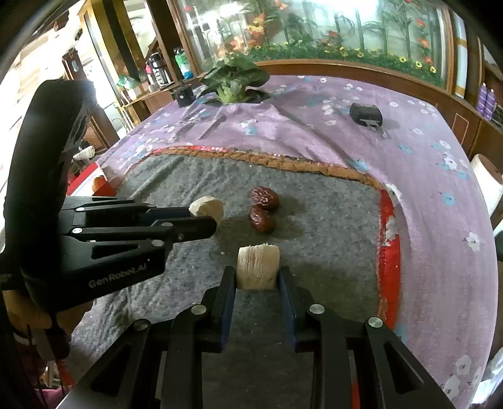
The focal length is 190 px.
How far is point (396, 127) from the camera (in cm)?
23.1
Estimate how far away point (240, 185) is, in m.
0.20
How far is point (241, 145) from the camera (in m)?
0.24
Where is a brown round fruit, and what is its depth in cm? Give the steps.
Pixel: (264, 198)
Opposite edges: (260, 207), (270, 188)
Span in pixels = √((270 - 260)² + (207 - 188)²) = 21 px
Actual span ≈ 1.9 cm
Distance from the camera = focal length × actual span / span in pixels = 190 × 1.9 / 21 = 17.2 cm
